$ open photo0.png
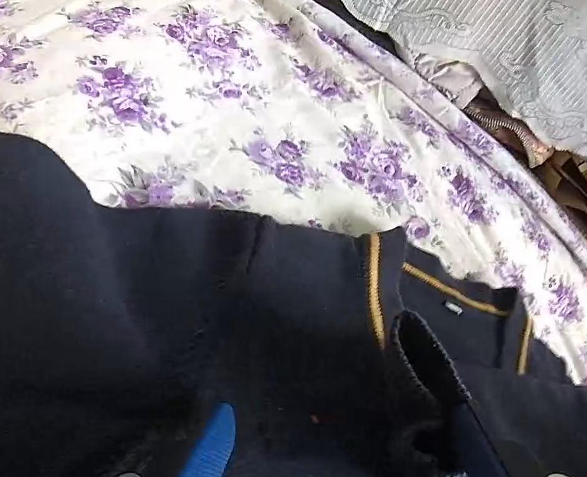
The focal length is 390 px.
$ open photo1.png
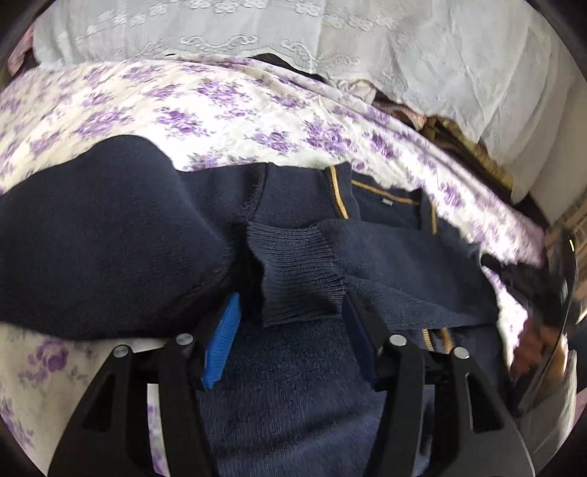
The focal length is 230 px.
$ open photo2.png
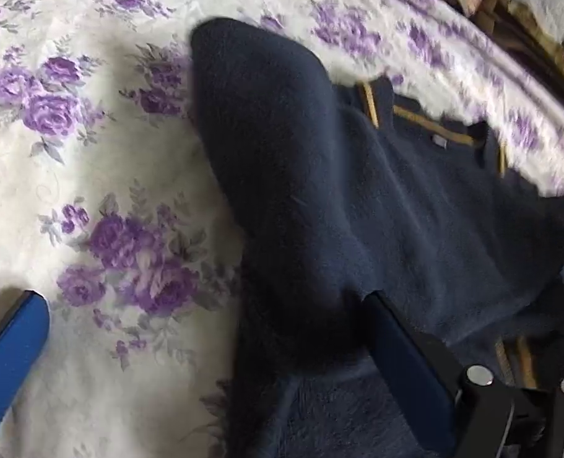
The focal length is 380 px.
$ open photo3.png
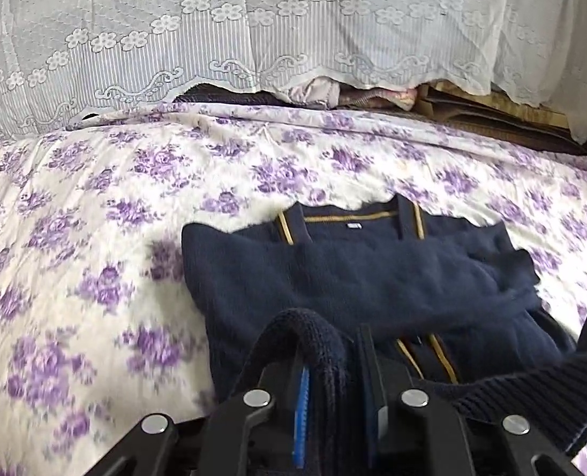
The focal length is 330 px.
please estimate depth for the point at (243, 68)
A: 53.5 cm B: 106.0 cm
A
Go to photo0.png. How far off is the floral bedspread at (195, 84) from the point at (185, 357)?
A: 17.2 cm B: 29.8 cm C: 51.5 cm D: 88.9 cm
A
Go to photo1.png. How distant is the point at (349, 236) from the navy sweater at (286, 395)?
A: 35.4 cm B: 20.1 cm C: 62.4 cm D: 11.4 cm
D
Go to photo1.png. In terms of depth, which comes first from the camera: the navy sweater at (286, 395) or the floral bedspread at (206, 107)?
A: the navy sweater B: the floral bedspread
A
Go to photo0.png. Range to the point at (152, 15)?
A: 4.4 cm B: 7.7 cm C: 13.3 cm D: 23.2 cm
D
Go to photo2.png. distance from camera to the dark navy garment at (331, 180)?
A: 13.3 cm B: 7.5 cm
A
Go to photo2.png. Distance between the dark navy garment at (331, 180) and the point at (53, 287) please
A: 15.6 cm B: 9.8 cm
B
